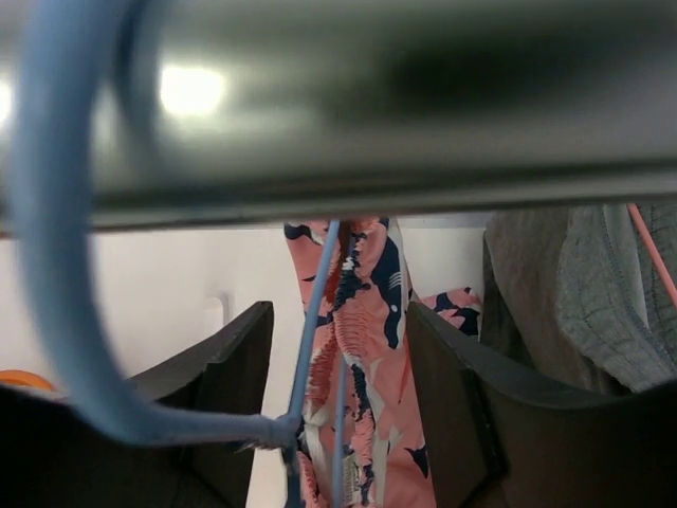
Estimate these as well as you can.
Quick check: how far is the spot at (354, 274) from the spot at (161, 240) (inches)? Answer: around 20.9 inches
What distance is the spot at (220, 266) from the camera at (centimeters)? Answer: around 62.5 centimeters
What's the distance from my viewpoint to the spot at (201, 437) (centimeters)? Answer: around 7.6 centimeters
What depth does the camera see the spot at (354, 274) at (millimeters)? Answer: around 220 millimeters
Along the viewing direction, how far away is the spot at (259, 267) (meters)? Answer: around 0.618 meters
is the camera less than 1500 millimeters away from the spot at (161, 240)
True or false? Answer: true
